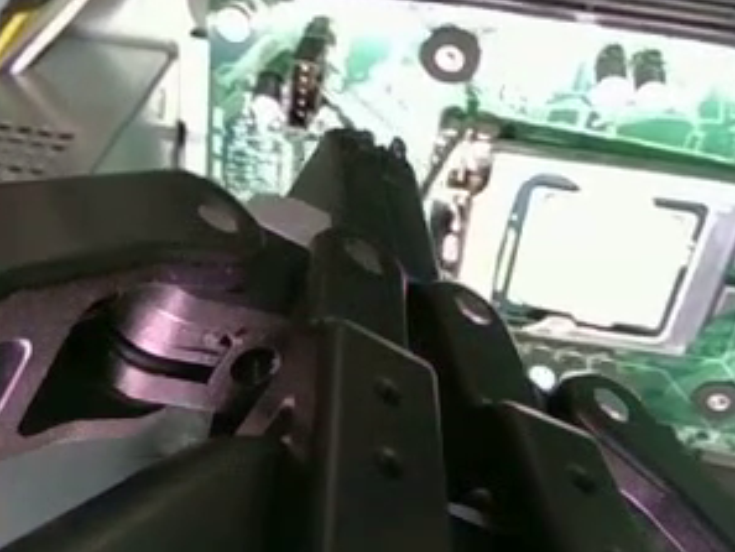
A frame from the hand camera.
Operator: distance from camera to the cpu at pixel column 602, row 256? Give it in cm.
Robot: Roughly 21.1 cm
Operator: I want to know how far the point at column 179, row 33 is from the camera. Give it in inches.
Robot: Roughly 8.3 in
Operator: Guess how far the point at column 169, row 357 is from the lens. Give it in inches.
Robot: Roughly 4.4 in
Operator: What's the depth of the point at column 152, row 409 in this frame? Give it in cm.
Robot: Roughly 11.1 cm
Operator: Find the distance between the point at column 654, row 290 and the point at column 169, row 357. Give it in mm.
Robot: Roughly 133 mm
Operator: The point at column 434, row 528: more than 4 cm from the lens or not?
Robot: Yes
